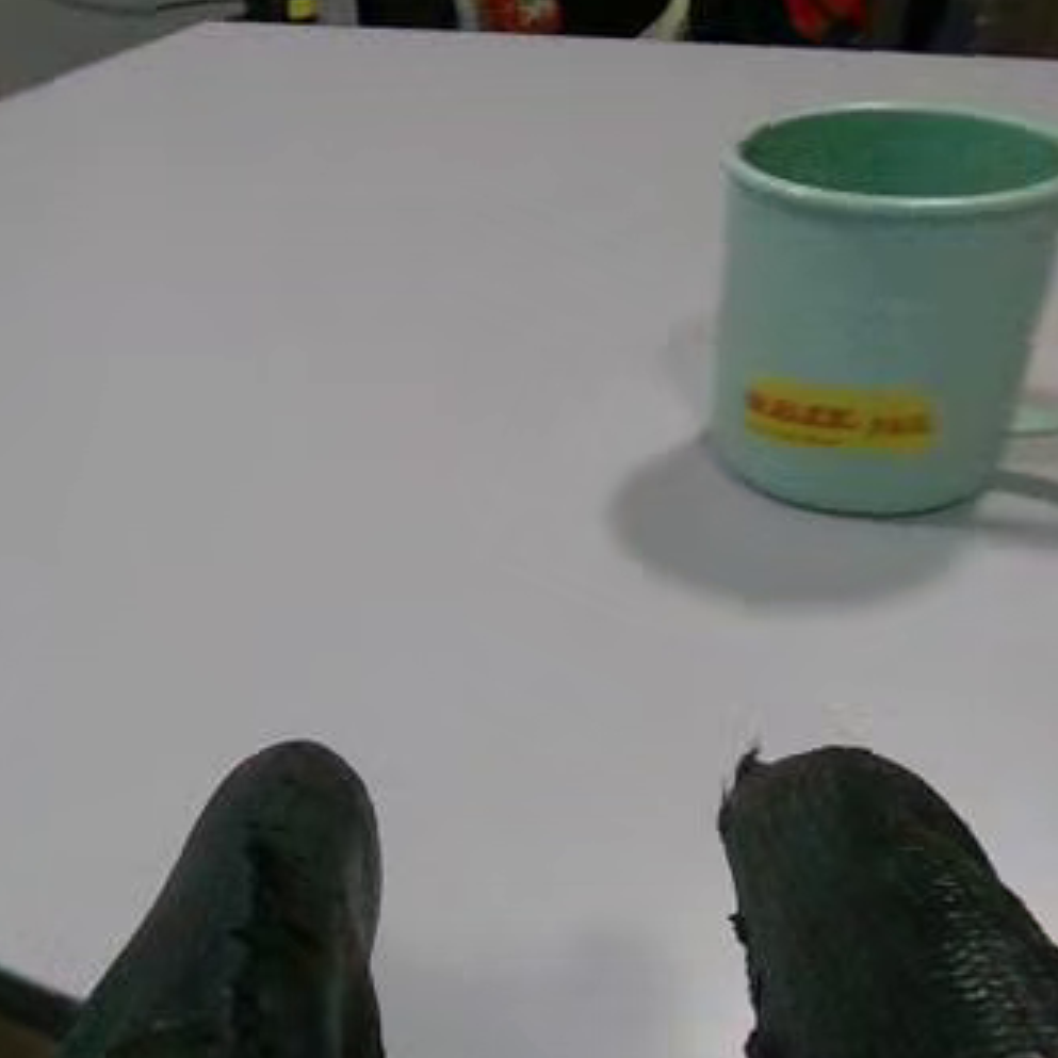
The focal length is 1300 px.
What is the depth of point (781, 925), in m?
0.08
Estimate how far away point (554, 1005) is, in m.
0.21
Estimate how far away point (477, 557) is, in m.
0.32
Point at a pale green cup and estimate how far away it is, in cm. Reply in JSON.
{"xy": [893, 231], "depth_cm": 26.8}
